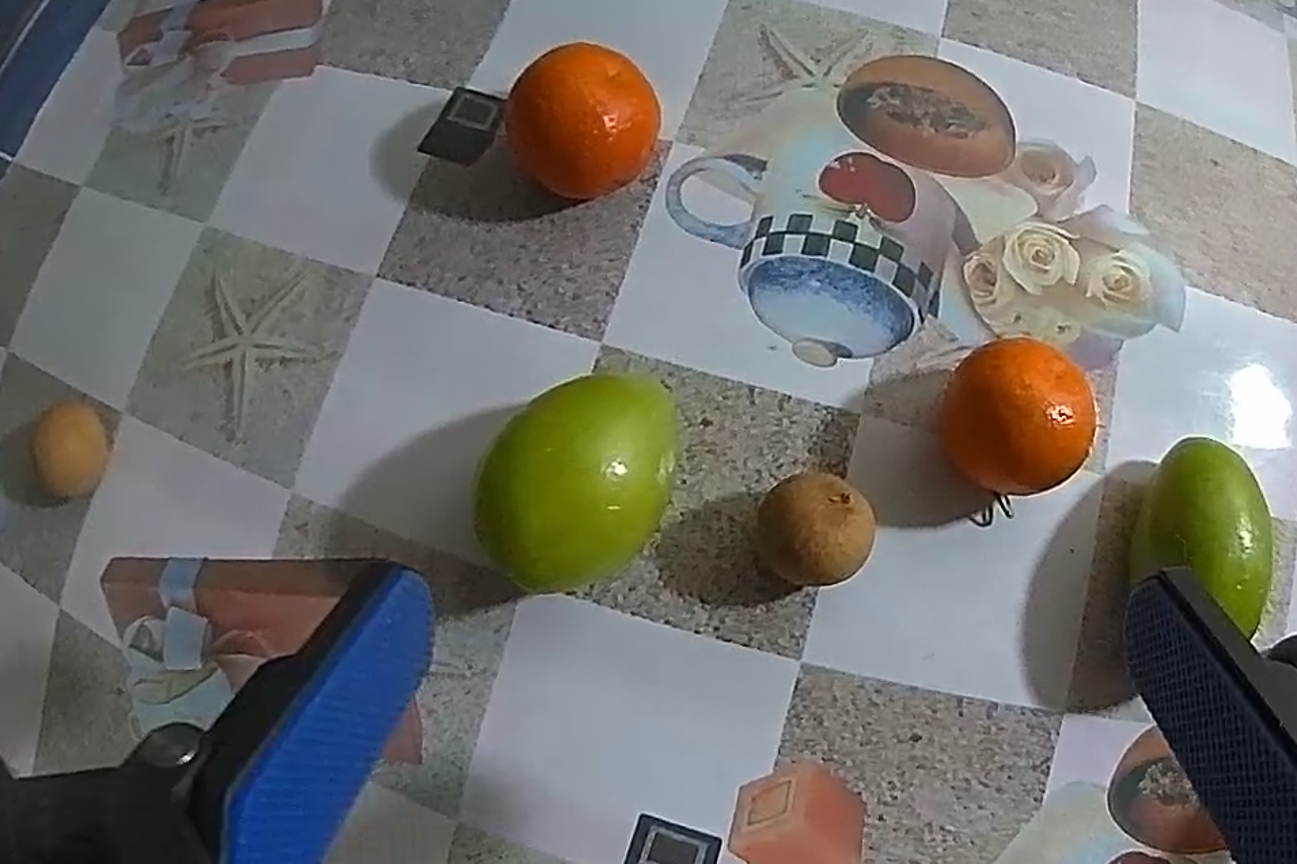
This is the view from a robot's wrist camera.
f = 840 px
| breadth of the small brown fruit @ 814,516 | 0.025 m |
| object width the large green fruit @ 572,485 | 0.040 m |
| the large green fruit @ 572,485 camera distance | 0.156 m |
